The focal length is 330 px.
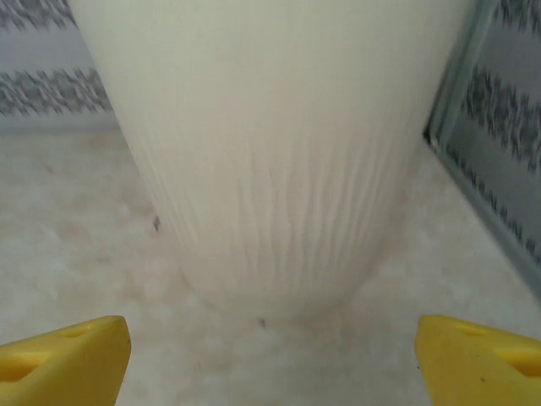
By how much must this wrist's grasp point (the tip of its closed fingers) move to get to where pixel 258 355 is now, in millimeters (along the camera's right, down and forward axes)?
(-11, 89, 183)

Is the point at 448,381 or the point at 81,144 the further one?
the point at 81,144

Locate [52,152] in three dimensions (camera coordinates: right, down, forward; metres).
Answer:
(-0.357, -0.088, 0.539)

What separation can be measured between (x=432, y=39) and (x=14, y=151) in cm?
63.4

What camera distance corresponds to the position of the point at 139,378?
0.264 meters

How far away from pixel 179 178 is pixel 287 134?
75 millimetres

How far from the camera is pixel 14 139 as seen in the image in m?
0.575

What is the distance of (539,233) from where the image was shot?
1.290 feet

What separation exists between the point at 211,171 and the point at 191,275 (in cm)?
14.4

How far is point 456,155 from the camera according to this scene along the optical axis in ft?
1.837

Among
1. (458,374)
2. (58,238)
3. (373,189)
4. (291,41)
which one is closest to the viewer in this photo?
(458,374)

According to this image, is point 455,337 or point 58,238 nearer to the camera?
point 455,337

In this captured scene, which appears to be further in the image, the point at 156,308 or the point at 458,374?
the point at 156,308

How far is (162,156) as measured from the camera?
0.192m

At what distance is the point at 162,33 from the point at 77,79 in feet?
1.664

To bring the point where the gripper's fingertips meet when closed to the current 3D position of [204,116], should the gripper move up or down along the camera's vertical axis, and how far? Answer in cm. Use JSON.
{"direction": "up", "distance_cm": 7.9}

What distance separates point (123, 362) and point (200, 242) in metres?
0.152

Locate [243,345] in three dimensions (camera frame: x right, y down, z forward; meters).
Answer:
(-0.024, 0.119, 0.283)

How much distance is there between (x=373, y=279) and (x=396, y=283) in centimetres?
2.2

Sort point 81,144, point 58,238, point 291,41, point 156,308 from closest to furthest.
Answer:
point 291,41, point 156,308, point 58,238, point 81,144

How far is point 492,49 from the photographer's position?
0.466 m

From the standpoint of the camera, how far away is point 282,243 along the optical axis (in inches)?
8.87

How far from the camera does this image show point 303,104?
0.509 ft

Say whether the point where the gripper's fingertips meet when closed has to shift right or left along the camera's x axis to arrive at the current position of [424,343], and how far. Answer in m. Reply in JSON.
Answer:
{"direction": "right", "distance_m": 0.041}

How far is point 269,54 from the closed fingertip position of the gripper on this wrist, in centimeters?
10.8

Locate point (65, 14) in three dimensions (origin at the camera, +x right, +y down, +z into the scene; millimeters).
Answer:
(-301, -282, 483)

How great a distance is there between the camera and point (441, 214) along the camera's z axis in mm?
402
